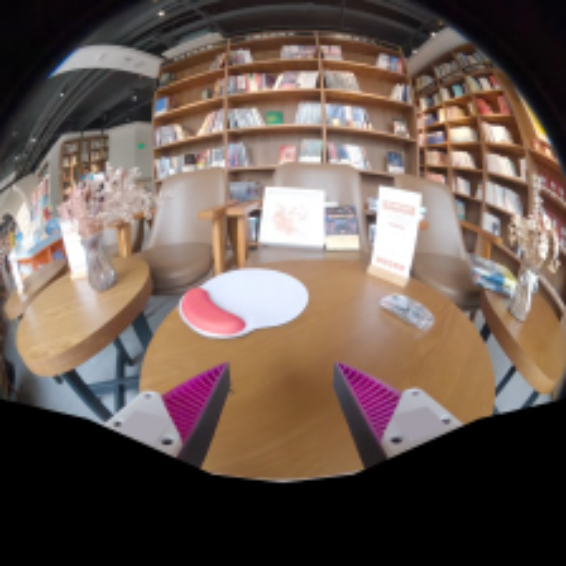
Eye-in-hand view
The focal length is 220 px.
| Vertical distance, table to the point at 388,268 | 0.024 meters |
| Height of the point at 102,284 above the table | 0.022 meters |
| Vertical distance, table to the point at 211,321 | 0.016 meters |
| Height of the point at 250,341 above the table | 0.000 meters |
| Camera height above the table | 0.237 meters |
